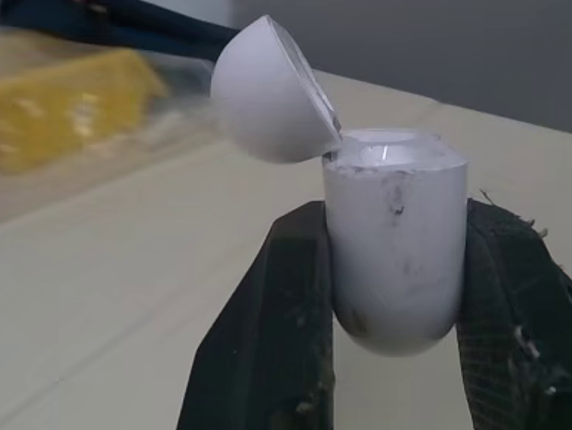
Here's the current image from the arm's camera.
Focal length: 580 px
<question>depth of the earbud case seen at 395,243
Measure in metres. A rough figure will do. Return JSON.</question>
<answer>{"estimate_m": 0.07}</answer>
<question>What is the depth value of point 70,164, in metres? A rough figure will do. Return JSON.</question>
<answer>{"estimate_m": 0.45}</answer>
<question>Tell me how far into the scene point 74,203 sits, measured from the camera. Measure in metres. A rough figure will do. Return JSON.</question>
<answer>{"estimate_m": 0.41}</answer>
